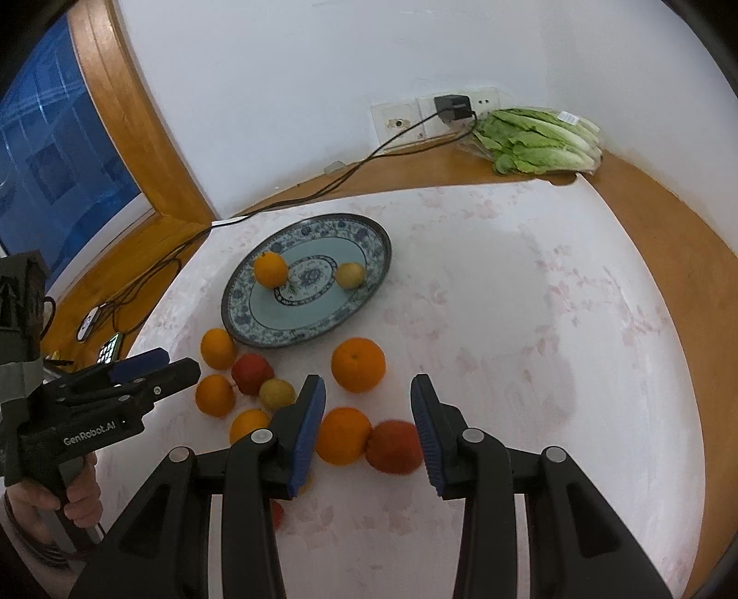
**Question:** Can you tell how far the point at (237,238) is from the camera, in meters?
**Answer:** 0.383 metres

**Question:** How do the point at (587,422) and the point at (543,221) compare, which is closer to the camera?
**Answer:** the point at (587,422)

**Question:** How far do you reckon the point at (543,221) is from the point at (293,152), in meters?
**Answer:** 0.401 metres

